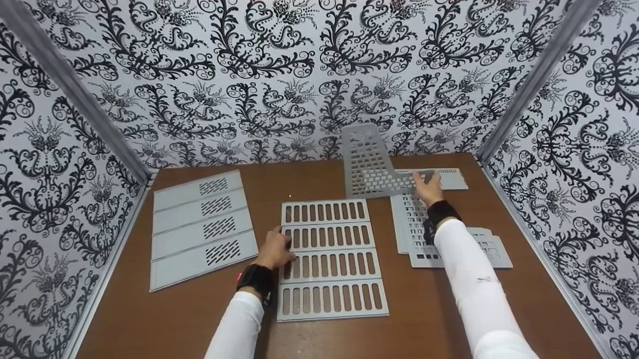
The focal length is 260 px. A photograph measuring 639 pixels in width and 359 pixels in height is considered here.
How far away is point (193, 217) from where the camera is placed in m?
0.765

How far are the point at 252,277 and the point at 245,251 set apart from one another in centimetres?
18.7

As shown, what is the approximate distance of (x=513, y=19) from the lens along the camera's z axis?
599mm

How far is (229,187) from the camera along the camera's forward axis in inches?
33.12

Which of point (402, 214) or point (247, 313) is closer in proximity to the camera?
point (247, 313)

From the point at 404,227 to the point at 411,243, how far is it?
0.050 meters

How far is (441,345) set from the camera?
51.9 cm

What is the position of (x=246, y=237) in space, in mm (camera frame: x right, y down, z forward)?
(-199, 166, 722)

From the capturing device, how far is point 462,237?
497 millimetres

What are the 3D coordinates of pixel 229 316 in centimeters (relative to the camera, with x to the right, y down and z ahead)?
(-15.5, 24.5, 45.8)

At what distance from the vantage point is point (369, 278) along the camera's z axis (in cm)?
64.3

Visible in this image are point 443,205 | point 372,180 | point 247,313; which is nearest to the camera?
point 247,313

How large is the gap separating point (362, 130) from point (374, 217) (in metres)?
0.270

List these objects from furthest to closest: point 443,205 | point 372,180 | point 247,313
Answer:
point 372,180 → point 443,205 → point 247,313

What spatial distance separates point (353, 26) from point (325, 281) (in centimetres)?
58.9

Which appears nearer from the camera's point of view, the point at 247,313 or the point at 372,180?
the point at 247,313

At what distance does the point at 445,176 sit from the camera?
84.1 centimetres

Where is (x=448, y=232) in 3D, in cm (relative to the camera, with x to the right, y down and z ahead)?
(26.5, 11.1, 53.0)

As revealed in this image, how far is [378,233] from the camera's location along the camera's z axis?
0.724 metres

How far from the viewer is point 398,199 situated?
79.1cm

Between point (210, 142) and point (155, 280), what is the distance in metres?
0.410

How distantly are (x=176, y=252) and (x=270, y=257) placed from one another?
0.304m

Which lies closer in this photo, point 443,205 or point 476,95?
point 443,205
